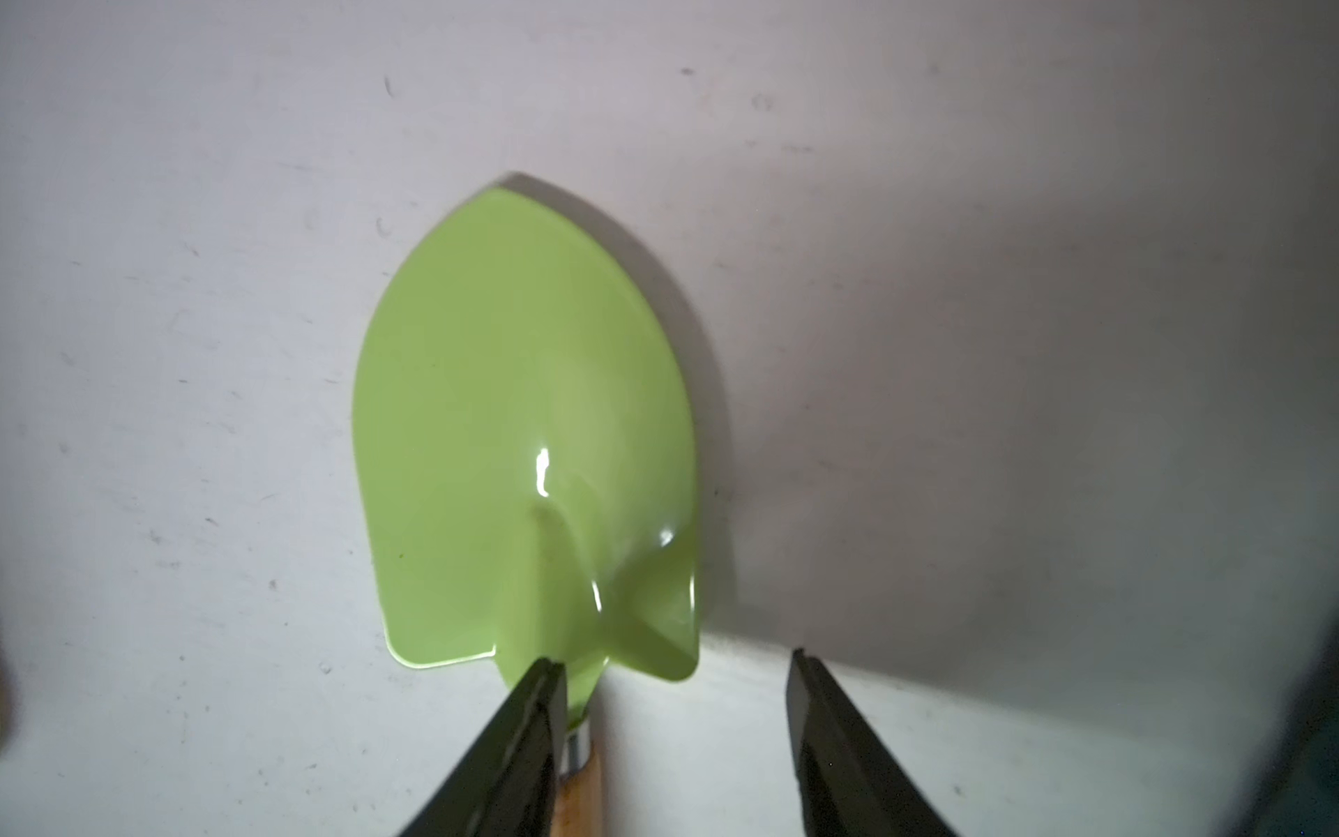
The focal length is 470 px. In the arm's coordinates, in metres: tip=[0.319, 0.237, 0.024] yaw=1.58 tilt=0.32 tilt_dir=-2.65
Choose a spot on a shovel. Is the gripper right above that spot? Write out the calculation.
Shovel: at (527, 463)
Spot straight below the gripper: (678, 654)
Offset right in the picture ≈ -0.032 m
Offset up in the picture ≈ 0.039 m
Picture right, in the arm's axes = (cos(yaw), sin(yaw)) = (cos(1.58), sin(1.58)) = (-0.009, 1.000)
Picture up, in the arm's axes = (-sin(yaw), cos(yaw)) = (-1.000, -0.009)
Move = offset right × picture right + offset up × picture up = -0.032 × (-0.009, 1.000) + 0.039 × (-1.000, -0.009) = (-0.039, -0.032) m
Goal = tip + move = (0.319, 0.237) + (-0.039, -0.032) = (0.280, 0.205) m
Distance to move = √((-0.039)² + (-0.032)²) = 0.050 m
Lined up (within 0.02 m)? 0.050 ≥ 0.02, so no
